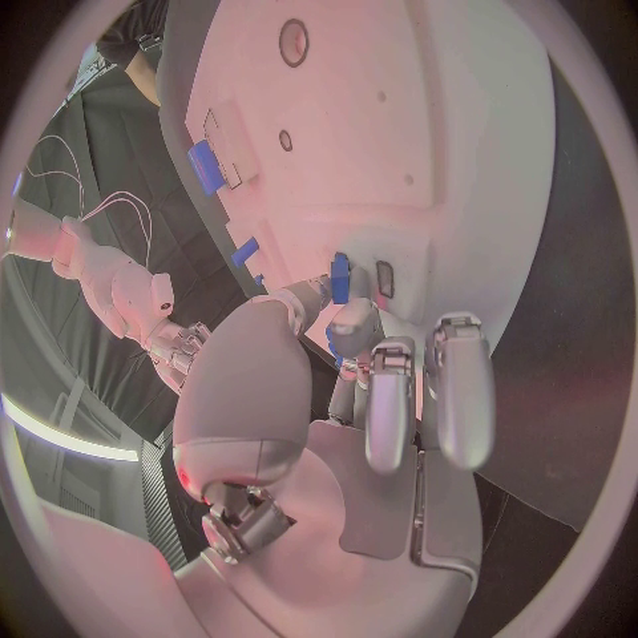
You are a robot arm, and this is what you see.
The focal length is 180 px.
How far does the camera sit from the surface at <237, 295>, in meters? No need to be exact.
Its depth is about 1.22 m.
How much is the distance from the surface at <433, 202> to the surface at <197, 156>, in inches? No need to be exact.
Just about 10 in.
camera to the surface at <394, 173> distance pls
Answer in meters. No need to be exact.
Roughly 0.07 m from the viewpoint.
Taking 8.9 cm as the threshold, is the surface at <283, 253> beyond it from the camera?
yes
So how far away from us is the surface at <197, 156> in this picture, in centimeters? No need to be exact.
The surface at <197, 156> sits about 16 cm away.
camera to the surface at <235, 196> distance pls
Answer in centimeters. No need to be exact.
That's 22 cm.
